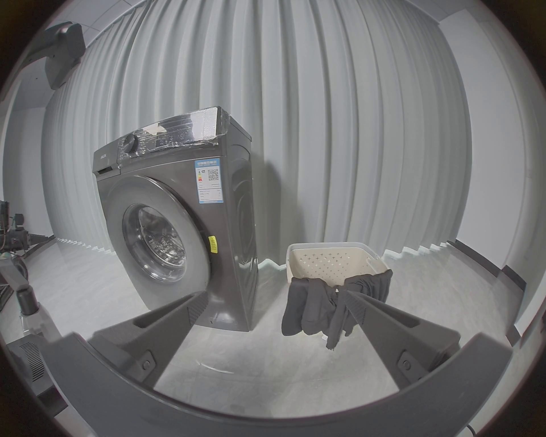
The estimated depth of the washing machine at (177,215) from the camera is 34 cm.
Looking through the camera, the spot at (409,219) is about 92 cm away.
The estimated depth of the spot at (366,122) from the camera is 74 cm.
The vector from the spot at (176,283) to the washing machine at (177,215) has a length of 29 cm.
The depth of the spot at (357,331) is 52 cm.
